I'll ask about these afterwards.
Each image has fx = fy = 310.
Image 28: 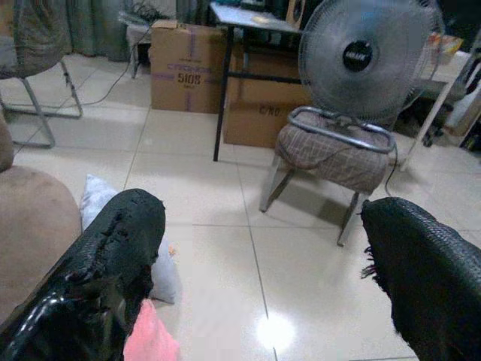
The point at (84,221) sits 0.740m from the camera.
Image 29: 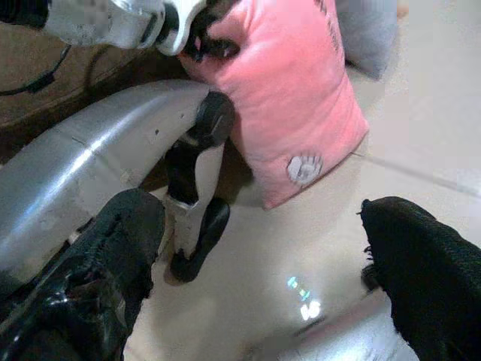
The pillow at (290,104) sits 0.492m from the camera.
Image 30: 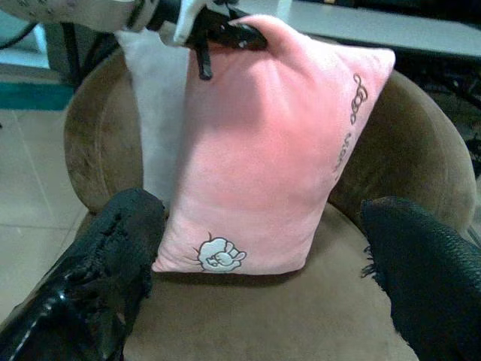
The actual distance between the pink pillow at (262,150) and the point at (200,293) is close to 0.267m.
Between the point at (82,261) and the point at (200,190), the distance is 0.374m.
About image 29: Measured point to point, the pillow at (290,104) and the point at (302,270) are 0.319m apart.
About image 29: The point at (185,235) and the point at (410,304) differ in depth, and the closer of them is the point at (410,304).
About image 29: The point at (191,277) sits 0.658m from the camera.
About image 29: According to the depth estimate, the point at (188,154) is 0.471m from the camera.
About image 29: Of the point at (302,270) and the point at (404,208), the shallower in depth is the point at (404,208).
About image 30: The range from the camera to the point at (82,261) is 0.063m.
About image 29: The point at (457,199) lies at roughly 0.576m from the camera.
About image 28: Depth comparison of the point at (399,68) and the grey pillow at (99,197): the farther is the point at (399,68).
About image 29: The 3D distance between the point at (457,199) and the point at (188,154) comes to 0.500m.
